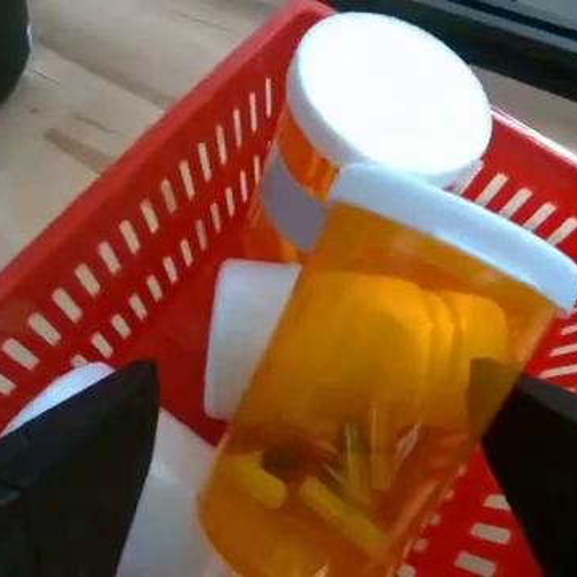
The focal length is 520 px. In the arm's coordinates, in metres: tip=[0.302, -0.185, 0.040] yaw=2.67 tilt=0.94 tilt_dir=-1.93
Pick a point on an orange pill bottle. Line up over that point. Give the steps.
Orange pill bottle: pixel (375, 385)
Spot straight below the gripper: (325, 375)
Offset right in the image ≈ 0.009 m
Offset up in the image ≈ -0.013 m
Image right, in the arm's axes = (cos(yaw), sin(yaw)) = (cos(2.67), sin(2.67)) = (-0.891, 0.454)
Image up, in the arm's axes = (-sin(yaw), cos(yaw)) = (-0.454, -0.891)
Move = offset right × image right + offset up × image up = 0.009 × (-0.891, 0.454) + (-0.013) × (-0.454, -0.891) = (-0.002, 0.016) m
Target = tip + move = (0.302, -0.185) + (-0.002, 0.016) = (0.300, -0.169) m
Distance to move = √((-0.002)² + 0.016²) = 0.016 m
Already lined up (within 0.02 m)? 0.016 < 0.02, so yes
